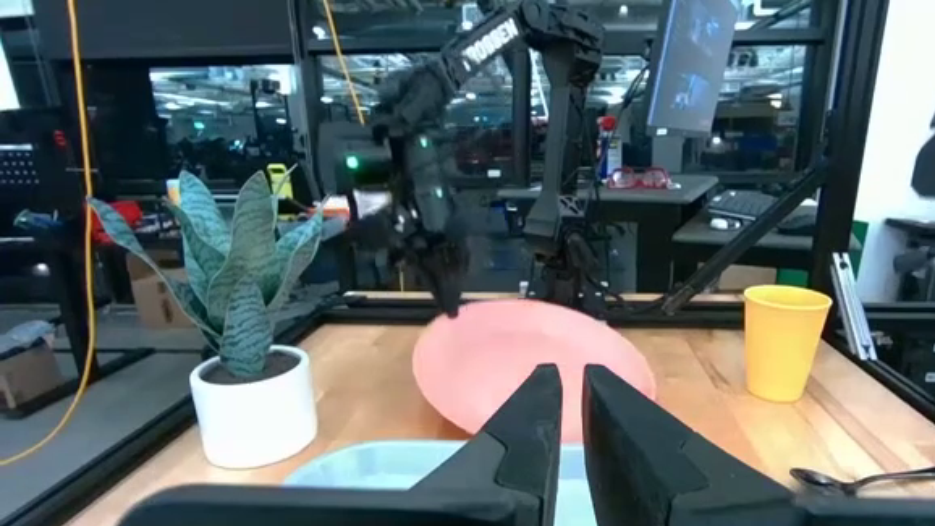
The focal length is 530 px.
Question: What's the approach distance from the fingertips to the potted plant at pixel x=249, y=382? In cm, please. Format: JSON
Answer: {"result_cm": 29.8}

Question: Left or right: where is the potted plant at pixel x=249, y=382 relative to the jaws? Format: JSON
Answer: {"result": "left"}

